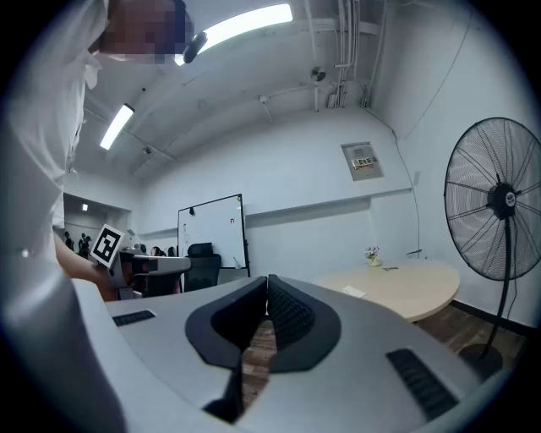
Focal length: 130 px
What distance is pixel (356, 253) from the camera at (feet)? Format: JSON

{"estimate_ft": 4.7}

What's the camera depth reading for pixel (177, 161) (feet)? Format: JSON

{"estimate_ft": 8.1}

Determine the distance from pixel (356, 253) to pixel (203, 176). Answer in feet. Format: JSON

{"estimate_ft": 8.8}

